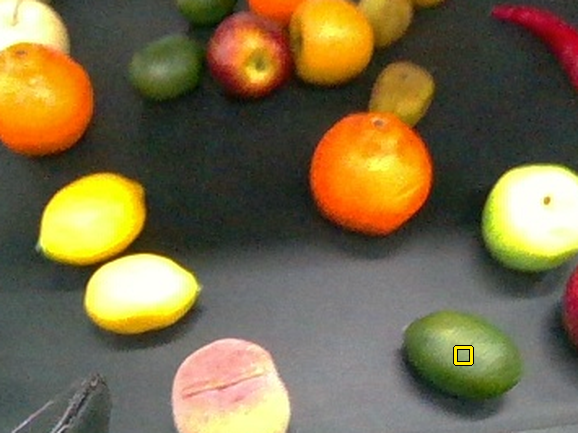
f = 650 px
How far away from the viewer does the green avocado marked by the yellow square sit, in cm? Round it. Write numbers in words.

Forty-one centimetres

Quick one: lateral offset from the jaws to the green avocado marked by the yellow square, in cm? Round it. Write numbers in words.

Right by eight centimetres

